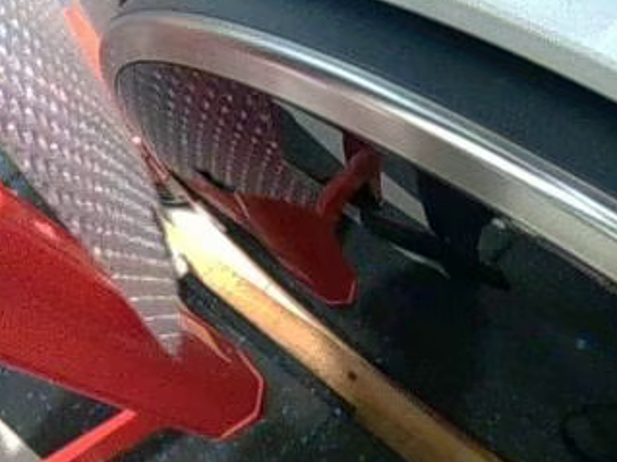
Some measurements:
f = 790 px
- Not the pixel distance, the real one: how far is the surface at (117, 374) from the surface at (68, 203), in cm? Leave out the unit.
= 17.1
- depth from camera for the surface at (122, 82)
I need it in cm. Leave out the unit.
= 28.0
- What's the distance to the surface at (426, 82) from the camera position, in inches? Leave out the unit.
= 6.9
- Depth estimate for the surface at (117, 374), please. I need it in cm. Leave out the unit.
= 42.7
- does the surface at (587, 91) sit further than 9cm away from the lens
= Yes.
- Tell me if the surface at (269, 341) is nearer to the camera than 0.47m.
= No.
